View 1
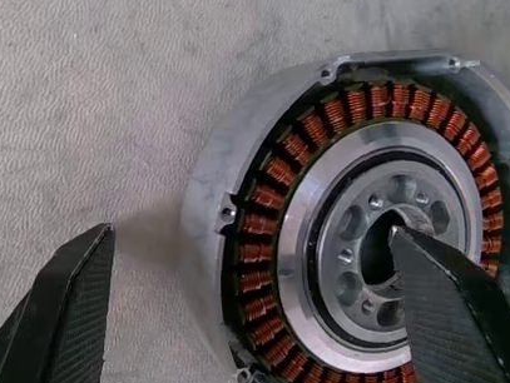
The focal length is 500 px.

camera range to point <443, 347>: 0.088 meters
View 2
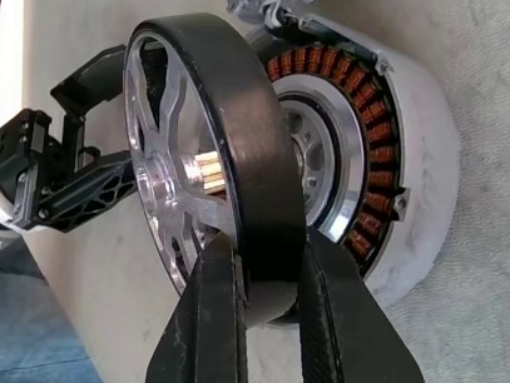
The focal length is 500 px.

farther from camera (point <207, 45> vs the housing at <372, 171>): the housing at <372, 171>
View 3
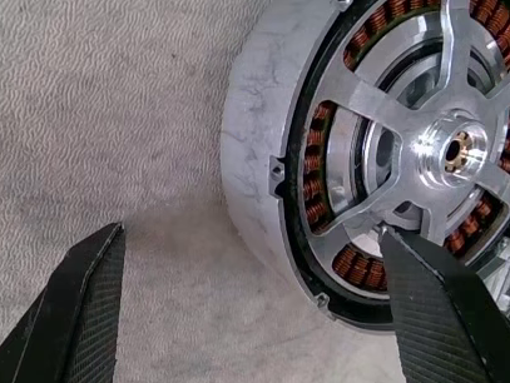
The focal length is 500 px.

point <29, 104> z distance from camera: 0.093 meters
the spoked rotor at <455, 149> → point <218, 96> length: 0.062 meters
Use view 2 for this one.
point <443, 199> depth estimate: 0.135 meters
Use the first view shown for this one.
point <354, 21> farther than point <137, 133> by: 0.029 meters
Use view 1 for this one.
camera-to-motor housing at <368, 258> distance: 0.118 meters
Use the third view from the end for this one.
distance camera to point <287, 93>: 0.105 meters
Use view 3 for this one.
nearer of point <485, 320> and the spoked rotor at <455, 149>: point <485, 320>
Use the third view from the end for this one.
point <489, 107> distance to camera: 0.137 meters
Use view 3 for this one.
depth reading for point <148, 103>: 0.108 meters
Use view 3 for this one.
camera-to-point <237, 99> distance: 0.111 meters
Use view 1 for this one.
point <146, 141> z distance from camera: 0.109 meters
